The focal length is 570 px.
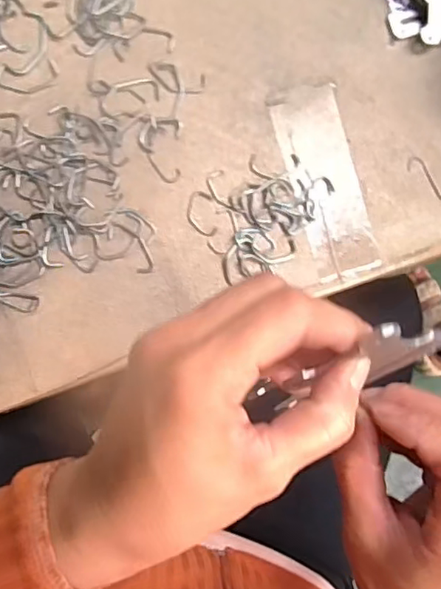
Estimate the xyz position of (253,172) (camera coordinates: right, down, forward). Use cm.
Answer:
(2.0, -7.8, 38.7)

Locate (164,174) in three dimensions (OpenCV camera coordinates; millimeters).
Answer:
(-38, -76, 378)

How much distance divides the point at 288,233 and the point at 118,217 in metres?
0.112

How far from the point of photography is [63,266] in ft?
1.183

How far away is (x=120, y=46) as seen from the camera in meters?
0.378

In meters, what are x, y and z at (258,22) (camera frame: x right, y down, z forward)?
(0.024, -0.177, 0.396)

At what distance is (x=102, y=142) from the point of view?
14.59 inches

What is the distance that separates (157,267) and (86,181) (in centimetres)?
7.0

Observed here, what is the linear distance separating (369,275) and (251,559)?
21.8cm

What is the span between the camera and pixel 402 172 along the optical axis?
1.331 feet

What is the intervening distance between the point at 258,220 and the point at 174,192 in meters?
0.058

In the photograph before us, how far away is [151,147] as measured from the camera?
37.7 cm

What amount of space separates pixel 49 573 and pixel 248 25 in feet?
1.146

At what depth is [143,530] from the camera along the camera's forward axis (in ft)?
0.601

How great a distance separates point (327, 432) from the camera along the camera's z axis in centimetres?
19.0

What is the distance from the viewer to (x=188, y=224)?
379 mm

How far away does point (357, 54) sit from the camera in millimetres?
405
